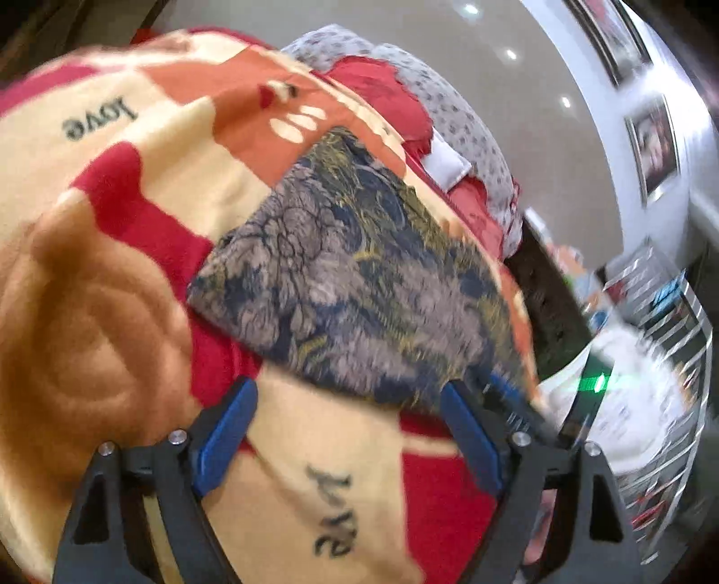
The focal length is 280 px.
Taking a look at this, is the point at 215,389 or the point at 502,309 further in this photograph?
the point at 502,309

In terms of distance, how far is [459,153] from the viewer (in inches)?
36.06

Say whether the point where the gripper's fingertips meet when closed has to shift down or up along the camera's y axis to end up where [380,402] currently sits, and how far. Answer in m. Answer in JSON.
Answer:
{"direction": "down", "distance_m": 0.022}

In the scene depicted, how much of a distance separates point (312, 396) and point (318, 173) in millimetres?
172

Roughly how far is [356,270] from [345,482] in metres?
0.14

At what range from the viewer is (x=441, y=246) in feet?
1.16

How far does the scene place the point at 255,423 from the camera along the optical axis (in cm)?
10.6

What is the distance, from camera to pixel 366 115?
0.38 m

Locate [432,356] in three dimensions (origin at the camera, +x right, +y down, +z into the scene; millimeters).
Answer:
(65, 38, 203)

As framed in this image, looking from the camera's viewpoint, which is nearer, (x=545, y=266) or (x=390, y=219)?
(x=390, y=219)

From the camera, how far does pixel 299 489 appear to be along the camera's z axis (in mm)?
100

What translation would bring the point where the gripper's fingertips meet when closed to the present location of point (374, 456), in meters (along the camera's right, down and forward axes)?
(0.015, 0.051, 0.010)

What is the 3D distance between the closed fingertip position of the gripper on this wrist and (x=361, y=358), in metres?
0.02

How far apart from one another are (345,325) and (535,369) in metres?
1.28

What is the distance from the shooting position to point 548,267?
117.5 centimetres

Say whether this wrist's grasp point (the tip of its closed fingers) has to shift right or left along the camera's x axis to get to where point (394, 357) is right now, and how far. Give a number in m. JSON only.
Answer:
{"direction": "right", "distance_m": 0.030}

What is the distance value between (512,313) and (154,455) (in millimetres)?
761

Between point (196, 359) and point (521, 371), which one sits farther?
point (521, 371)

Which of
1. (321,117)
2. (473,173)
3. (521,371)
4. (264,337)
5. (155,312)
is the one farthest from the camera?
(473,173)

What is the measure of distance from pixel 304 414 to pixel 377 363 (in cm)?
5.3

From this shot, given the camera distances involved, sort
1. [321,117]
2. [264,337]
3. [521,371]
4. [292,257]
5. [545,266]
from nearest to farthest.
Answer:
1. [264,337]
2. [292,257]
3. [321,117]
4. [521,371]
5. [545,266]

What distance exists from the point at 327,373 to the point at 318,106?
0.33 meters

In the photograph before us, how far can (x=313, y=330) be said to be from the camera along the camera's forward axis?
5.52 inches

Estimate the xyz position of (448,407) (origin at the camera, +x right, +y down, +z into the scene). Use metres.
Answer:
(0.042, 0.042, 0.104)

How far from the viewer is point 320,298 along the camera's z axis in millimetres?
151

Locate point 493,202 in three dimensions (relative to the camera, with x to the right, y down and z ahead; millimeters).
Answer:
(671, -481, 1070)

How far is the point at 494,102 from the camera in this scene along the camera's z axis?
3.066ft
